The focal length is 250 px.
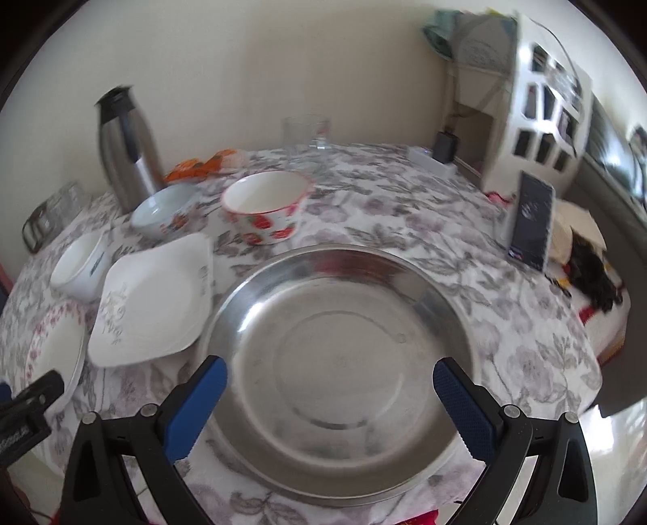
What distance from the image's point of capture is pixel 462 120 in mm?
525

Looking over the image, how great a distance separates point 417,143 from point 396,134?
0.245 ft

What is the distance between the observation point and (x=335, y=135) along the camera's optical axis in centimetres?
57.0

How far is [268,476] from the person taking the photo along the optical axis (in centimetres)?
12.2

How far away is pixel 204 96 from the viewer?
415 millimetres

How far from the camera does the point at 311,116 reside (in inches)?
14.57

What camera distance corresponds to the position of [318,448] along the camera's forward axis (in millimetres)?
160

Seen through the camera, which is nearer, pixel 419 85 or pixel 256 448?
pixel 256 448

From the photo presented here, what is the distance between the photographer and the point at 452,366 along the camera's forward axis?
90mm

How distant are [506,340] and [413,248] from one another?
160mm

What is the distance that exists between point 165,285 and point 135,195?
27.4 centimetres

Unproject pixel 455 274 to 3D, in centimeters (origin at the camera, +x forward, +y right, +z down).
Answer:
(27.3, 15.5, -1.2)

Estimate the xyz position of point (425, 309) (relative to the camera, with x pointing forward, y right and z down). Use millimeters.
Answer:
(228, 95, 24)

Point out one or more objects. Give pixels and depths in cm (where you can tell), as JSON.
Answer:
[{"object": "white rack", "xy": [538, 101]}, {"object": "phone", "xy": [532, 220], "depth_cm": 27.1}, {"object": "large steel dish", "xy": [336, 355], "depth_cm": 21.2}, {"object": "drinking glass", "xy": [305, 135]}, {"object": "strawberry bowl", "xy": [267, 206]}]

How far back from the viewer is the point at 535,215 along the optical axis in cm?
26.9

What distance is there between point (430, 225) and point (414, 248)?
64mm

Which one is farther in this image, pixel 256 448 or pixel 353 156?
pixel 353 156

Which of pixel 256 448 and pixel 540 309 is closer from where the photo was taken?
pixel 256 448
